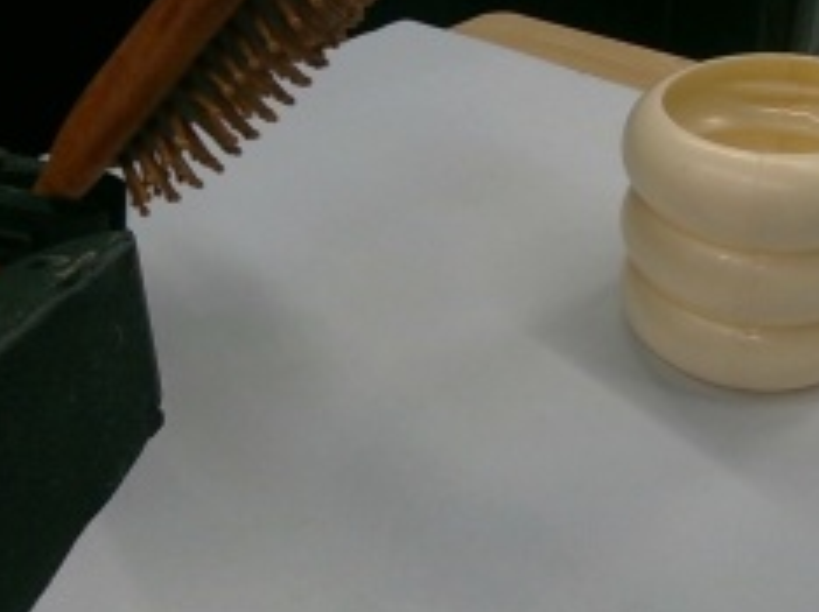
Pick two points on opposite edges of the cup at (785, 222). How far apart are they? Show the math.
Actual size: about 12.7 cm
Endpoints: (785, 54), (785, 389)
Size in pixels = 389 - 54 = 335 px
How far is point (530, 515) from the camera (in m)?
0.26
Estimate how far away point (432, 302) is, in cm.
35.0
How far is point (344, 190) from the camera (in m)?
0.44
